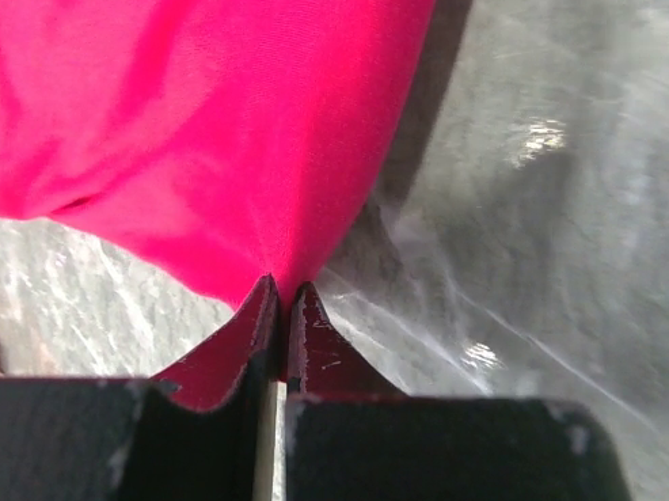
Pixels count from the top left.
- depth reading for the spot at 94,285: 24 centimeters
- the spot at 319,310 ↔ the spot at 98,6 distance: 14 centimeters
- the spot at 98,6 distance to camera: 18 centimeters
